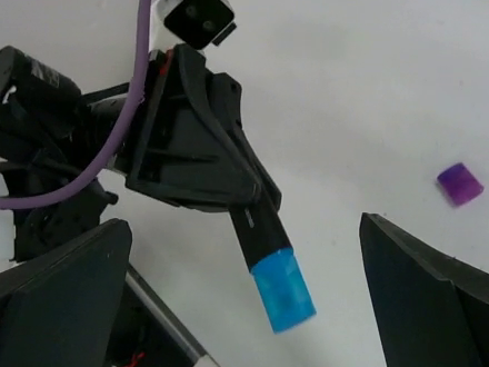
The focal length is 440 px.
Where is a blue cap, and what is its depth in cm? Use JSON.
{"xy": [286, 298], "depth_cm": 21.4}
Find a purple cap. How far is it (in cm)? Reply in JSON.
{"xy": [459, 182], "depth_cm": 37.0}
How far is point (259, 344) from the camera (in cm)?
42.5
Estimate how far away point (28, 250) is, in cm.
33.4
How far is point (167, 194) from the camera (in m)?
0.265
